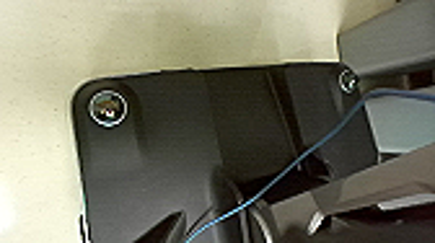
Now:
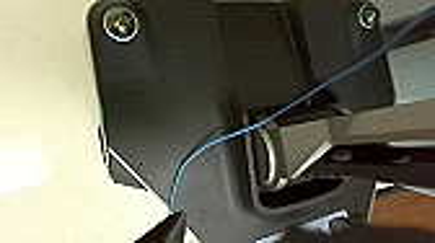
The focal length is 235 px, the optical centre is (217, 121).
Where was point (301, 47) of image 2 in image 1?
[288, 114]
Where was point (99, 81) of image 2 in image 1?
[83, 170]
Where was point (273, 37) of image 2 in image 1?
[260, 104]
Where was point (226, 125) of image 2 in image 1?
[219, 203]
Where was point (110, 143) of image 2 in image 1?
[91, 237]
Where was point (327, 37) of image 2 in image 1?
[312, 103]
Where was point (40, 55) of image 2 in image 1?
[17, 121]
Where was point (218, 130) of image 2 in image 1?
[211, 209]
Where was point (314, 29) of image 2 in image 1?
[300, 97]
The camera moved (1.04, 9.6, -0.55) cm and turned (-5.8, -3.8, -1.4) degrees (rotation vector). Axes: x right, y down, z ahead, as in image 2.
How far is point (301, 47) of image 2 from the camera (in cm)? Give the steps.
Same point in image 1: (288, 114)
Lens distortion: small
Without the rotation = (288, 114) rotated by (5.8, 3.8, 1.4) degrees = (306, 92)
Parallax in y = 92 − 47 = 45 px
Pixels from centre = 92 − 121 = -29 px
Depth = (focal length × move down − pixels from centre × move ahead) / parallax = (235 × 9.6 − (-29) × (-0.55)) / 45 = (2256 − 15.95) / 45 = 2240.05 / 45 = 49.8 cm
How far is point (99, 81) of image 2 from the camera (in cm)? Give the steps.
Same point in image 1: (83, 170)
Lens distortion: small
Without the rotation = (83, 170) rotated by (5.8, 3.8, 1.4) degrees = (104, 141)
Parallax in y = 141 − 81 = 60 px
Pixels from centre = 141 − 121 = 20 px
Depth = (focal length × move down − pixels from centre × move ahead) / parallax = (235 × 9.6 − 20 × (-0.55)) / 60 = (2256 − (-11)) / 60 = 2267 / 60 = 37.8 cm
